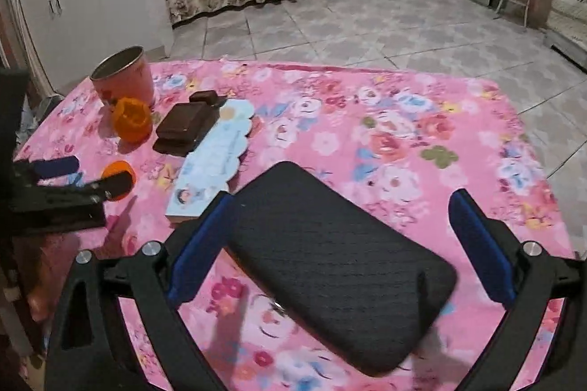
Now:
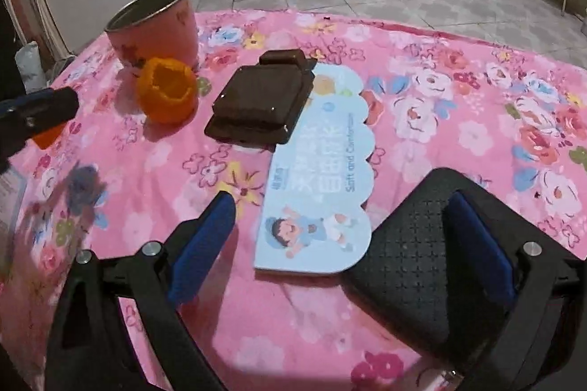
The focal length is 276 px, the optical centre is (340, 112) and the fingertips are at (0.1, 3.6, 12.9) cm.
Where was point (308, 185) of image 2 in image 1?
[201, 172]
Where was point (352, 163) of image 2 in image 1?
[229, 159]
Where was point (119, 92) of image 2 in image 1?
[101, 122]
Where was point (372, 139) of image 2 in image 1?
[246, 145]
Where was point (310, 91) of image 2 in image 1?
[217, 118]
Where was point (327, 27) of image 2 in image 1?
[242, 72]
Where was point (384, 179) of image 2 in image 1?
[251, 170]
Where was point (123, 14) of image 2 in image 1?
[101, 68]
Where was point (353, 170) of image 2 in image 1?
[228, 163]
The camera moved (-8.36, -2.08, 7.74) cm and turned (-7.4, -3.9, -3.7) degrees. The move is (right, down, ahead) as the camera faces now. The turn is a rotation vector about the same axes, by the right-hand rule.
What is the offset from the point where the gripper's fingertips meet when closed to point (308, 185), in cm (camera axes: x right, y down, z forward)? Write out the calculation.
In image 1: (201, 172)
Lens distortion: too large to triangulate
Estimated depth ≈ 13.0 cm
Right of the camera = (x - centre x) * depth / focal length = (308 - 340) * 13.0 / 276 = -1.5 cm
Down from the camera = (y - centre y) * depth / focal length = (185 - 112) * 13.0 / 276 = 3.4 cm
Offset = (right, down, depth) - fingertips = (-1.5, 3.4, 13.0) - (0.1, 3.6, 12.9) = (-1.6, -0.2, 0.1) cm
Between the fingers? yes
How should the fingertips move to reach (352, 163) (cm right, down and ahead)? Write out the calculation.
In image 1: (229, 159)
Lens distortion: too large to triangulate
Estimated depth ≈ 14.0 cm
Right of the camera = (x - centre x) * depth / focal length = (352 - 340) * 14.0 / 276 = 0.6 cm
Down from the camera = (y - centre y) * depth / focal length = (163 - 112) * 14.0 / 276 = 2.6 cm
Offset = (right, down, depth) - fingertips = (0.6, 2.6, 14.0) - (0.1, 3.6, 12.9) = (0.5, -1.0, 1.1) cm
Between the fingers? maybe
